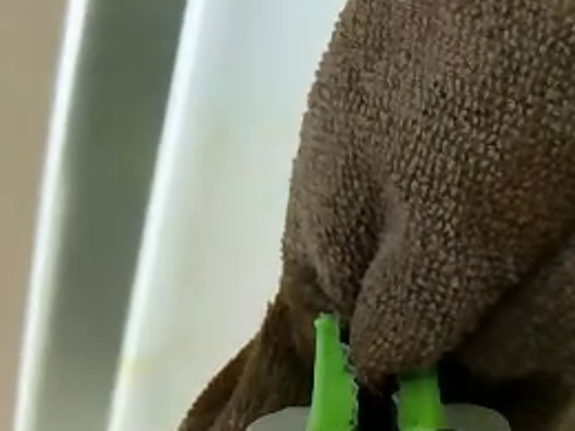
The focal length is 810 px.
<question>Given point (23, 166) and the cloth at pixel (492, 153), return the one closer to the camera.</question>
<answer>the cloth at pixel (492, 153)</answer>
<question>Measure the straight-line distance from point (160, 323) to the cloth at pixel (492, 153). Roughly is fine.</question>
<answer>roughly 12 centimetres</answer>
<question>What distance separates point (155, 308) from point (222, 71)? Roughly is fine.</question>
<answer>roughly 7 centimetres</answer>
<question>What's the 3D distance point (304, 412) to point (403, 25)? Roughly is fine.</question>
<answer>roughly 6 centimetres</answer>
